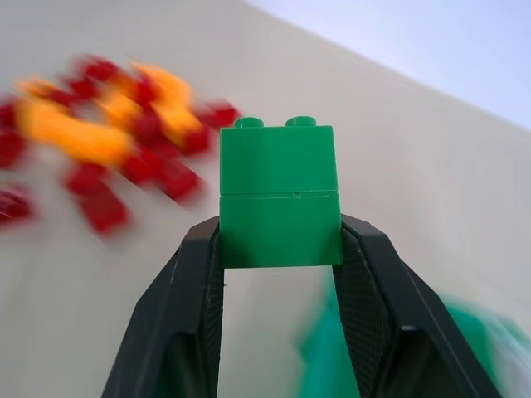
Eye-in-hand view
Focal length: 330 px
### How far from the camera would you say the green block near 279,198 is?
Around 88 mm

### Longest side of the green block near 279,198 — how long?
Around 32 mm

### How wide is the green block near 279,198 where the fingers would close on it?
Around 19 mm

